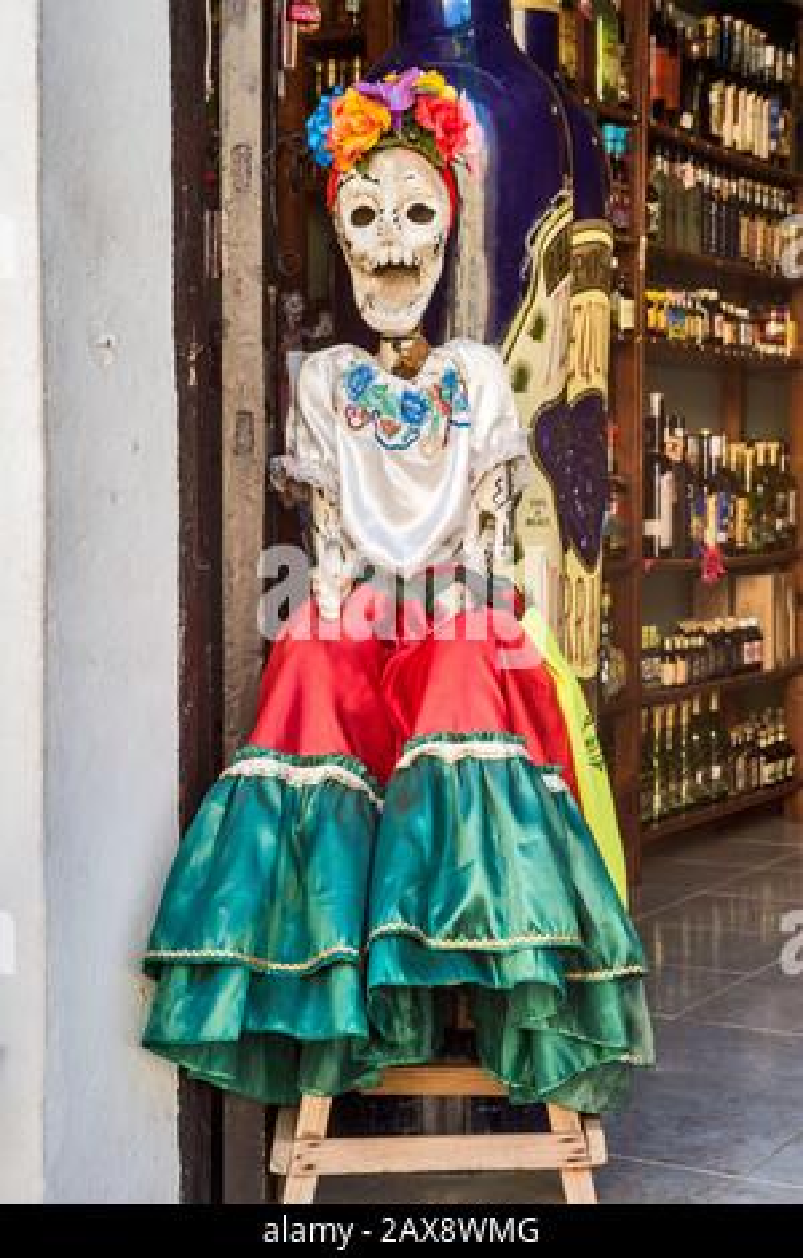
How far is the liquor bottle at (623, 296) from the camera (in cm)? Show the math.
Edge pixels: (618, 257), (618, 336)
Real size ≈ 22.1 cm
Apparent size = 336 - 257 = 79 px
Focal length ≈ 2010 px
Depth = focal length * real size / apparent size = 2010 * 22.1 / 79 = 562.3 cm
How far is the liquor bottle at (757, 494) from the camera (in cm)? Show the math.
Edge pixels: (759, 440), (758, 548)
Real size ≈ 35.8 cm
Apparent size = sqrt((759 - 758)^2 + (548 - 440)^2) = 108 px
Depth = focal length * real size / apparent size = 2010 * 35.8 / 108 = 666.3 cm
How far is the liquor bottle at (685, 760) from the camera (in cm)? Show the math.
Edge pixels: (685, 700), (685, 808)
Real size ≈ 33.6 cm
Apparent size = 808 - 700 = 108 px
Depth = focal length * real size / apparent size = 2010 * 33.6 / 108 = 625.3 cm
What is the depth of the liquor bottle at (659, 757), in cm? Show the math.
Edge pixels: (660, 707), (658, 820)
Real size ≈ 34.5 cm
Apparent size = sqrt((660 - 658)^2 + (820 - 707)^2) = 113 px
Depth = focal length * real size / apparent size = 2010 * 34.5 / 113 = 613.7 cm
